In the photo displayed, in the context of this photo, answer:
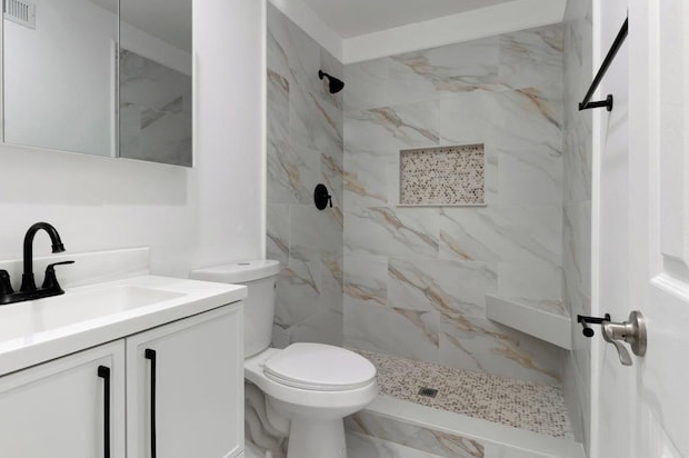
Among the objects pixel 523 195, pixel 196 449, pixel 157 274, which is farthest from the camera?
pixel 523 195

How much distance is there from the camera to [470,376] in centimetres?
246

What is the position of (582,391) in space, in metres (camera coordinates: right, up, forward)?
(0.97, -0.66, 1.55)

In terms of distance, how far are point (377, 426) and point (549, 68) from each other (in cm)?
227

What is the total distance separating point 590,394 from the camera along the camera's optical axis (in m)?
1.32

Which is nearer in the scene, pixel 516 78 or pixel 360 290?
pixel 516 78

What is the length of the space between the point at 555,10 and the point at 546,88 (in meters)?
0.45

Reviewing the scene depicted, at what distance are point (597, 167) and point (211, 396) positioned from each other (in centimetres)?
140

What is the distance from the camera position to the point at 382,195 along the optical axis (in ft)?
9.15

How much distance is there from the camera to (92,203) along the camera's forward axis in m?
1.24

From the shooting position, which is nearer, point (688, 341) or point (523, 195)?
point (688, 341)

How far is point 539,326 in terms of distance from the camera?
2109 mm

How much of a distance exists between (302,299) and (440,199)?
3.85 feet

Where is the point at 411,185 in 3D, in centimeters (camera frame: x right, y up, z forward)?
(49, 32, 276)

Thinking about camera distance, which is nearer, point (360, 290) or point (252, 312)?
point (252, 312)

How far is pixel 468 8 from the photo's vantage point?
247 centimetres

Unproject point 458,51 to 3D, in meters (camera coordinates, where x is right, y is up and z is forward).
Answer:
(0.76, 1.18, 2.54)

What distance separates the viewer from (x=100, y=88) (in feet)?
4.09

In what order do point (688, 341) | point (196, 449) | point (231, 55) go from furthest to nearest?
point (231, 55)
point (196, 449)
point (688, 341)

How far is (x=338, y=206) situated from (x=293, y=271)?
0.76 meters

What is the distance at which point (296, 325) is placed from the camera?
88.9 inches

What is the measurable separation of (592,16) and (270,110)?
1.48 m

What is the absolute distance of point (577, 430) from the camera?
1727 millimetres
